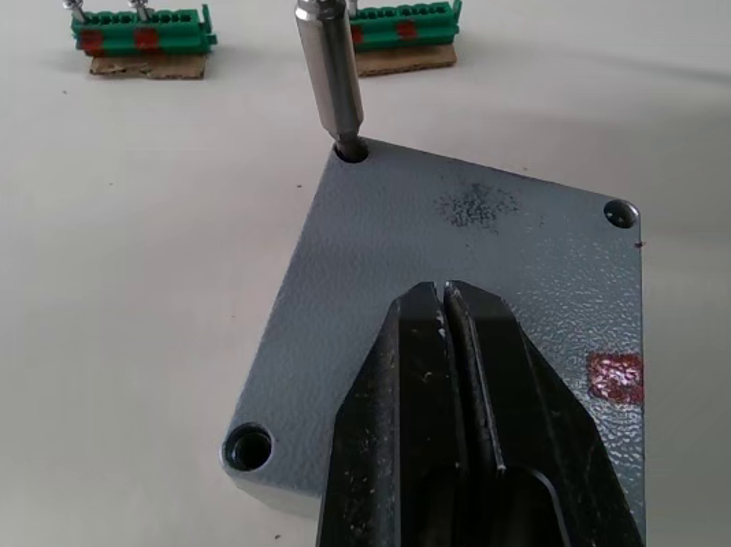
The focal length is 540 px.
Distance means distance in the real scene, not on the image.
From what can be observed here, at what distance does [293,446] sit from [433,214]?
57mm

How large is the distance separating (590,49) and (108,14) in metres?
0.194

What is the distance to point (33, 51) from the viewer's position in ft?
0.679

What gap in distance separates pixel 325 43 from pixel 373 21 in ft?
0.372

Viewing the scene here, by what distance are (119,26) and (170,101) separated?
0.031 metres

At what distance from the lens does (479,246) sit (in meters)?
0.110

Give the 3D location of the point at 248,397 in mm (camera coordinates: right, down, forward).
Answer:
(-20, 21, 93)

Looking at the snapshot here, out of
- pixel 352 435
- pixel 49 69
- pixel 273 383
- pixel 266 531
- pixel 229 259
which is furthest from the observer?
pixel 49 69

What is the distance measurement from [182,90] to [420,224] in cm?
13.3

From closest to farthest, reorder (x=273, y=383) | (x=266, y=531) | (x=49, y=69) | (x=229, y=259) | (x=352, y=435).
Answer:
(x=352, y=435)
(x=273, y=383)
(x=266, y=531)
(x=229, y=259)
(x=49, y=69)

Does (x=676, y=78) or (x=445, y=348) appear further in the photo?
(x=676, y=78)

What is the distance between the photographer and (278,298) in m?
0.103

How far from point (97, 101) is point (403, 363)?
175mm

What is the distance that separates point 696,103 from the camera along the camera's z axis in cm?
21.8

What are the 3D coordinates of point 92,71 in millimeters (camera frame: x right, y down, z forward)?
(-101, -75, 201)

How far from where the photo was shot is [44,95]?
19.8 centimetres

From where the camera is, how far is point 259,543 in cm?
13.5

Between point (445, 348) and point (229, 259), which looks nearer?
point (445, 348)

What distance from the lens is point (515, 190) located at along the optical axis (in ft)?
0.400

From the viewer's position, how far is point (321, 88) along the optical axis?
11.1cm

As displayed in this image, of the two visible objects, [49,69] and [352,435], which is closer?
[352,435]

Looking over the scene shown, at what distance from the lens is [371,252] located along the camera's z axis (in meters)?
0.107

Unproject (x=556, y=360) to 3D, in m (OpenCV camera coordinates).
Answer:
(0.036, 0.016, 0.100)
